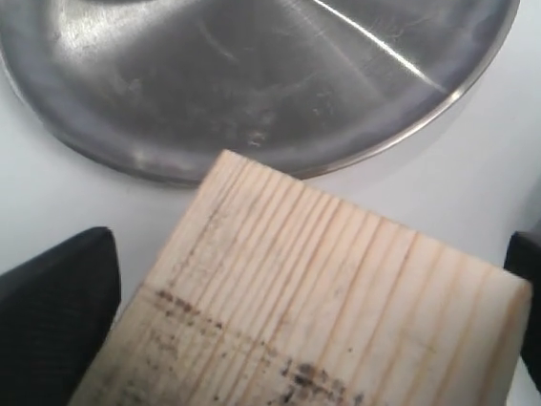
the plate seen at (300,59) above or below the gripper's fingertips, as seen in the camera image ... above
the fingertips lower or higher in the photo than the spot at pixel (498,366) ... higher
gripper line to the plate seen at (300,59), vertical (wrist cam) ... up by 4 cm
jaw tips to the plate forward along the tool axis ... 13 cm
